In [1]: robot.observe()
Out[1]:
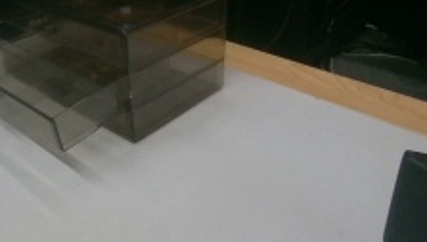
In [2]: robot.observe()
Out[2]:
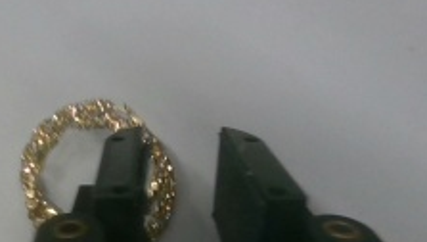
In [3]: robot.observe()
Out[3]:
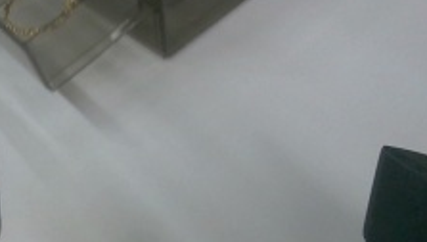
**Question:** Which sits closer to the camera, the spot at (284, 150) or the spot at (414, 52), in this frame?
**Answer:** The spot at (284, 150).

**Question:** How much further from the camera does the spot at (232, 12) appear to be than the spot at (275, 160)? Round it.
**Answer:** 6 cm.

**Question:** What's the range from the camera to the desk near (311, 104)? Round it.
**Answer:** 23 cm.

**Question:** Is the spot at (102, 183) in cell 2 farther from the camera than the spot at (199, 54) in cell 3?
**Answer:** No.

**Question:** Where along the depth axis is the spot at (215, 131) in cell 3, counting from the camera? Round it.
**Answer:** 22 cm.

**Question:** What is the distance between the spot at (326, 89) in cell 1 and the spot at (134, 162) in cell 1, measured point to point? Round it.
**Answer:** 26 cm.

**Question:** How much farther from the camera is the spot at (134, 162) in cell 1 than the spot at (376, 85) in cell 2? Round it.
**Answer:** 20 cm.

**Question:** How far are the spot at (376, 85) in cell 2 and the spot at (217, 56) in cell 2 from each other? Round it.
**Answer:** 5 cm.

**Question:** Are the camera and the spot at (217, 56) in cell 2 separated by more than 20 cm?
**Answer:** No.

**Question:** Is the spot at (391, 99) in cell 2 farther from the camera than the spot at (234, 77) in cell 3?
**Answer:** No.

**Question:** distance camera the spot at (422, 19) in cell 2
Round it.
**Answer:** 17 cm.

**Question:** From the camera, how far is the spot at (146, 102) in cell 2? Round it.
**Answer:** 14 cm.

